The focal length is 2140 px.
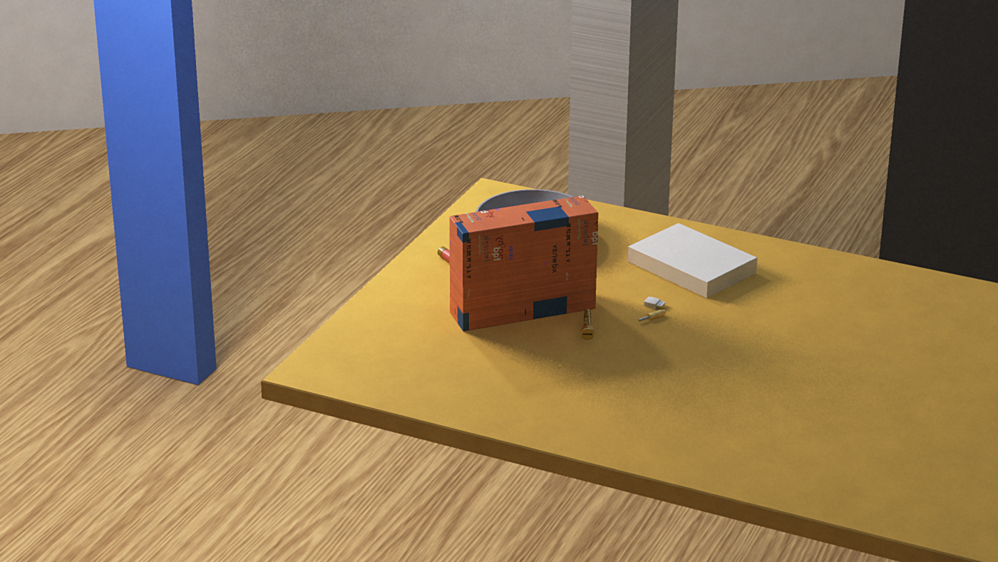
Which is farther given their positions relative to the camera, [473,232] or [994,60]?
[994,60]

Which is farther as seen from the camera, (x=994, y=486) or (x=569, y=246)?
(x=569, y=246)

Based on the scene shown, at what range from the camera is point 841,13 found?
6.001 meters

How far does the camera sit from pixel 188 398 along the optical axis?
4.551 meters

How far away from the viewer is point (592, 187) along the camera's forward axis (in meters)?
4.503

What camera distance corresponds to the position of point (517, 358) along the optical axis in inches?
115.72

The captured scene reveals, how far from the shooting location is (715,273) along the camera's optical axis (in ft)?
10.181

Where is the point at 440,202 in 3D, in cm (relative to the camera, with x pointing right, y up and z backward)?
(-14.6, 19.7, -538.4)

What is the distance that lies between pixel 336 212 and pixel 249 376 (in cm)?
80.8

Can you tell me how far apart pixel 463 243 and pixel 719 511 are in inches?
21.49

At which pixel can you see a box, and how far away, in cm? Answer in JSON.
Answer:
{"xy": [522, 262], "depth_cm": 298.5}

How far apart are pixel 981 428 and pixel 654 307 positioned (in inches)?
20.34

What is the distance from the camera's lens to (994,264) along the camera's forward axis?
4369mm

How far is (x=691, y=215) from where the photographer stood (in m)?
5.331

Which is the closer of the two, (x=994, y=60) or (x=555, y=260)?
(x=555, y=260)

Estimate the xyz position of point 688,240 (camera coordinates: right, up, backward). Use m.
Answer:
(0.284, 0.060, -3.194)

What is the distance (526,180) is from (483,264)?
2548mm

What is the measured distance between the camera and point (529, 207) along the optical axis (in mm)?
3003
